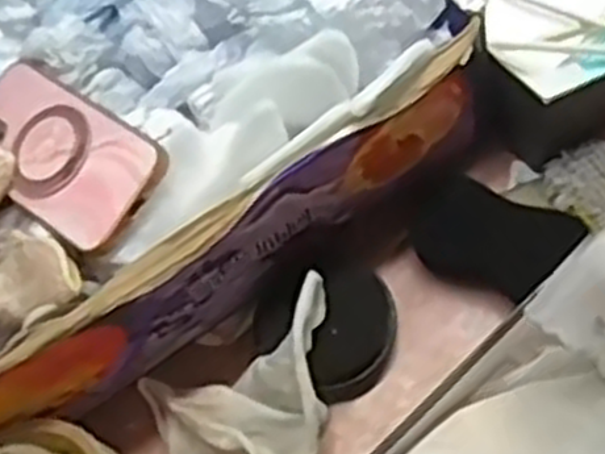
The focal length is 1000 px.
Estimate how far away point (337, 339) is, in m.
0.64
